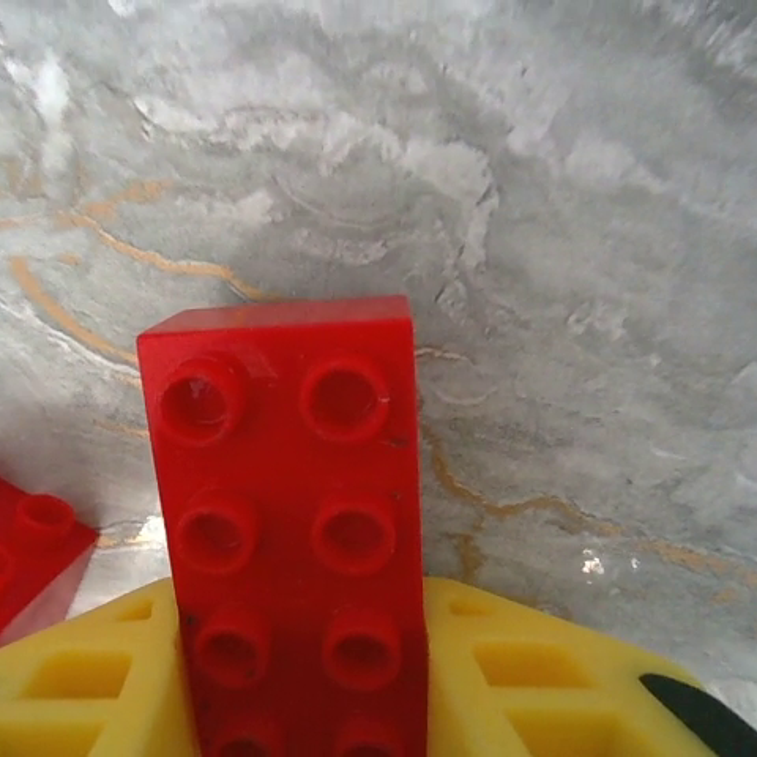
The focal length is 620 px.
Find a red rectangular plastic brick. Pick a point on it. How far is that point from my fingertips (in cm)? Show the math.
Where the fingertips would meet: pixel (305, 612), depth ≈ 9.3 cm
Red rectangular plastic brick: pixel (281, 406), depth ≈ 7.2 cm
Ahead = object depth - fingertip depth = 7.2 - 9.3 = -2.1 cm
Right of the fingertips ≈ -0.3 cm
Down from the fingertips ≈ -3.2 cm
Straight-line distance = sqrt(ahead^2 + right^2 + down^2) = sqrt((-2.1)^2 + (-0.3)^2 + (-3.2)^2) = 3.8 cm
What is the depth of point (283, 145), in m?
0.09
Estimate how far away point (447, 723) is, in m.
0.07
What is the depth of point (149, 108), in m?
0.09
